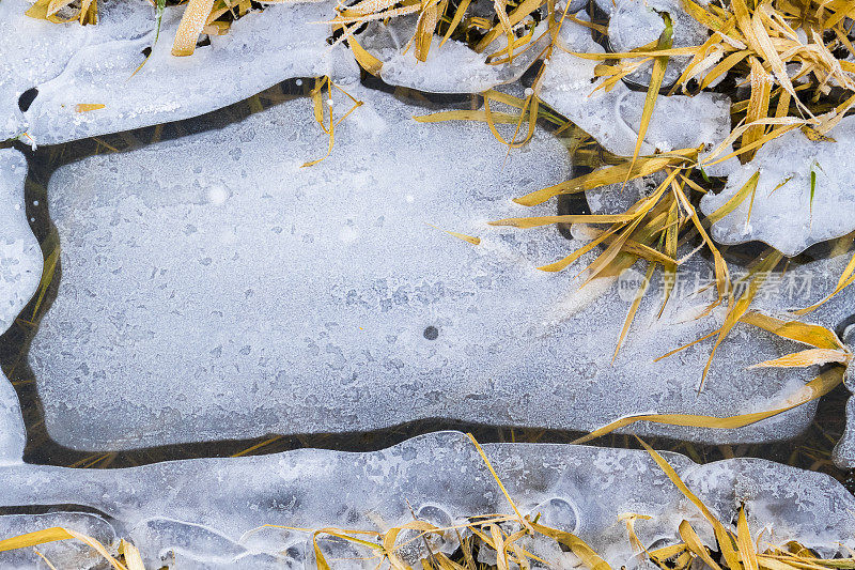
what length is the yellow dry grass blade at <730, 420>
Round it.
Approximately 0.15 meters.

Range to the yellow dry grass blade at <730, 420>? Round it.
Approximately 0.33 meters.

